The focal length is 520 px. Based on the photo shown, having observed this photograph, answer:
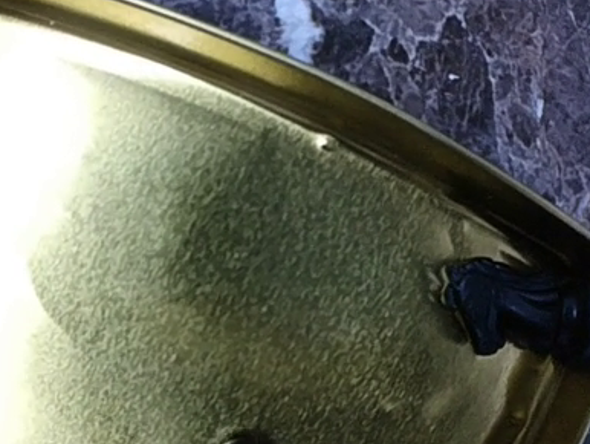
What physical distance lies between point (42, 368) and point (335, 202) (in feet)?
0.200

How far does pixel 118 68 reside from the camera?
87 millimetres

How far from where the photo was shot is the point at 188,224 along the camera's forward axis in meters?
0.089

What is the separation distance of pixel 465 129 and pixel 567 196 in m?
0.027

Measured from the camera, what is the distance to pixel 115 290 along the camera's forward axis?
8.7 cm

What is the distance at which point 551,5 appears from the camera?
102mm

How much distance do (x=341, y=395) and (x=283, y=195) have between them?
0.038 meters

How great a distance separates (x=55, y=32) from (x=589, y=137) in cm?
10.9

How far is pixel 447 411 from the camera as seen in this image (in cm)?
9.4

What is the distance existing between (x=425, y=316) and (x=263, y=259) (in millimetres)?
32

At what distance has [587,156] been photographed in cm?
10.1

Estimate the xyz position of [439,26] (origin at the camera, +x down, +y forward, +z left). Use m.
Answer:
(-0.039, 0.098, -0.029)

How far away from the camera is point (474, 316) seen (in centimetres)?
8.7

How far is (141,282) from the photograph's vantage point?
88 millimetres

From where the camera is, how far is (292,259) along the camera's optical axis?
9.1 cm

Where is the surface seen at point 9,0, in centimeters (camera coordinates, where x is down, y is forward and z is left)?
(-4.4, 8.4, 5.3)

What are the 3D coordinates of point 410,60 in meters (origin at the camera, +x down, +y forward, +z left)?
(-0.031, 0.097, -0.022)

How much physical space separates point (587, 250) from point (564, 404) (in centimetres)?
3.0
